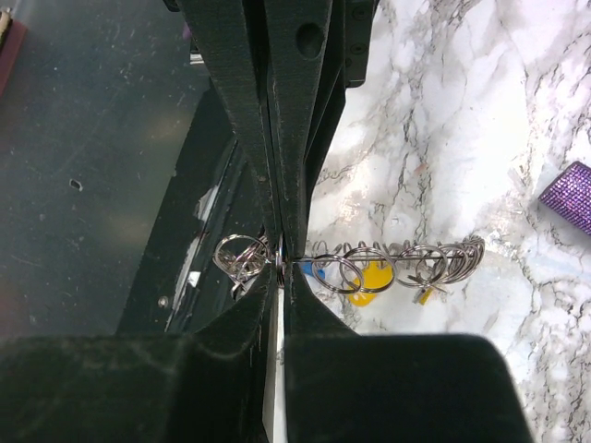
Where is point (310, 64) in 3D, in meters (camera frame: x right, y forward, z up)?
(0.004, 0.107, 0.047)

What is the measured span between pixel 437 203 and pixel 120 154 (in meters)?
0.355

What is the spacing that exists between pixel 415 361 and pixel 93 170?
0.487 m

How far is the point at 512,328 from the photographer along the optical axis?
0.275m

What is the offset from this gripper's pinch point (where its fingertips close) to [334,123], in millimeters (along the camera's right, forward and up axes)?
(23, 13, 65)

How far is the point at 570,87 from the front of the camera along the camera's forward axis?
0.284 metres

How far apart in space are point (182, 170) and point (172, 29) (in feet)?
0.584

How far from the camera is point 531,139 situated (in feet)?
0.945

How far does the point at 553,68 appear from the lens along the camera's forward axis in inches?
11.41

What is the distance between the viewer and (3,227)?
47.6 centimetres

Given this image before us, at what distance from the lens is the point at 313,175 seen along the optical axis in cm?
15.7

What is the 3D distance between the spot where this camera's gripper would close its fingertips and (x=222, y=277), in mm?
229

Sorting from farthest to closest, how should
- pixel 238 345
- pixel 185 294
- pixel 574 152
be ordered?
1. pixel 185 294
2. pixel 574 152
3. pixel 238 345

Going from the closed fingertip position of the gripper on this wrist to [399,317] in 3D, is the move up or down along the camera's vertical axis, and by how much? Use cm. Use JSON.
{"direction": "down", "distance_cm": 5.9}

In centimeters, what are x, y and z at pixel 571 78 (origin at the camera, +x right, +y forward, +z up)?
(21.7, 28.5, 11.5)

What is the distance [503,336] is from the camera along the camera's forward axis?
0.276 metres

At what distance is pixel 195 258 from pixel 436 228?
0.236 m

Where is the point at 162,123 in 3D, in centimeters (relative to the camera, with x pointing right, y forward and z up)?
(-15.4, 41.1, 11.4)

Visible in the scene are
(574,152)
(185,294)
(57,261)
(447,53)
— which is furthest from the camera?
(57,261)

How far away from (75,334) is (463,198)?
0.435 m

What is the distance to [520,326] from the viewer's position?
10.76 inches

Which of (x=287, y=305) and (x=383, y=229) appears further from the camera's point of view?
(x=383, y=229)

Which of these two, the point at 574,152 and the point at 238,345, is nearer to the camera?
the point at 238,345

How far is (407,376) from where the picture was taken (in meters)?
0.031

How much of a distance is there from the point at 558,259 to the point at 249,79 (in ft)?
0.902

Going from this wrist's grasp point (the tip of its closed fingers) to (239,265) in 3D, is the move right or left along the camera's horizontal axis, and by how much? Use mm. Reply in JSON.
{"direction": "left", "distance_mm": 20}

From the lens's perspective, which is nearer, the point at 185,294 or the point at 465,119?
the point at 465,119
